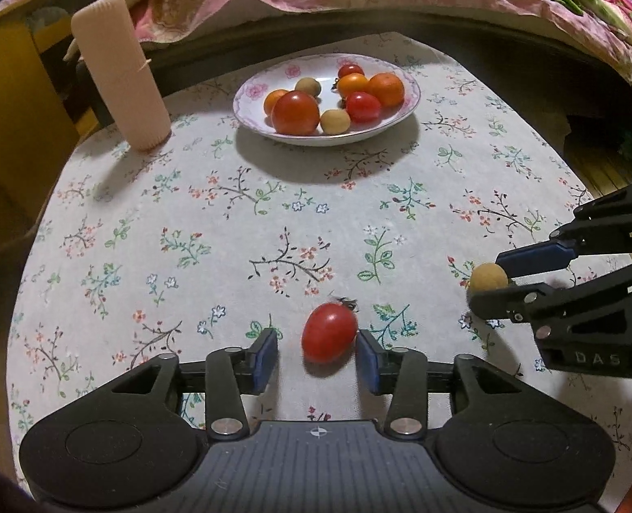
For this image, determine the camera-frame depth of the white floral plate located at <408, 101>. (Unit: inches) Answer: ~9.7 in
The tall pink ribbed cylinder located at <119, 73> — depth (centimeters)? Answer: ~20.6 cm
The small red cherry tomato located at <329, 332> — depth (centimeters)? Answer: ~14.8 cm
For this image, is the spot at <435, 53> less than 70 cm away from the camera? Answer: Yep
